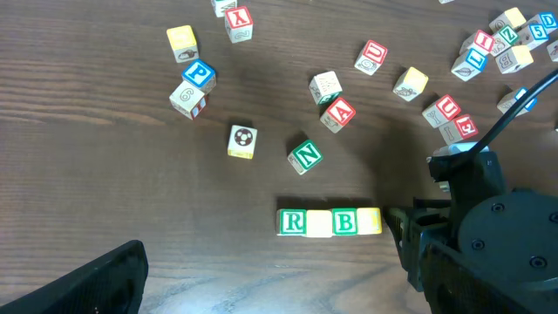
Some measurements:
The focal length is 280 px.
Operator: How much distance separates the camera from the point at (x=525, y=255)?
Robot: approx. 15.3 cm
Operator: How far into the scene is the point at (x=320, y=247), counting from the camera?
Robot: approx. 34.4 cm
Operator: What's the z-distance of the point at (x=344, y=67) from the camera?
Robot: approx. 41.1 cm
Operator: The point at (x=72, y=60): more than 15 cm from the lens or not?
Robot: yes
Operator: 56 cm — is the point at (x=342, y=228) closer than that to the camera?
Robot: yes
